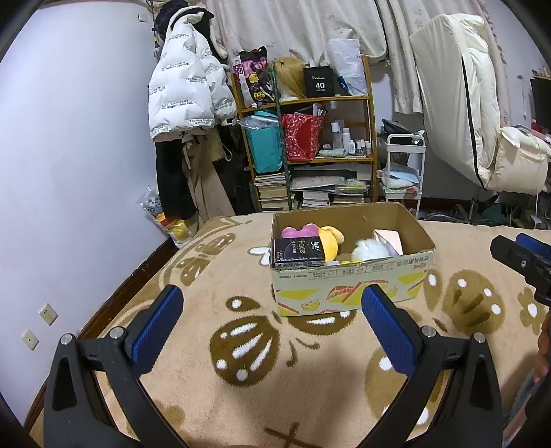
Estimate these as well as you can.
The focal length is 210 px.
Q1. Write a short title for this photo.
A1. Open box in a cluttered room

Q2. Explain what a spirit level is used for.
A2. A spirit level is used to check whether a surface is perfectly horizontal or vertical.

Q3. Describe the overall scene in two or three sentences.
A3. An open box holding colourful items sits on a surface covered with a beige and brown patterned cloth. Behind it stand a wooden shelf unit filled with bags, bottles and stacked papers, with coats hanging on the left and a pale curtain above. Blue and black gripper fingers reach in from the bottom of the view, and part of another one shows at the right edge.

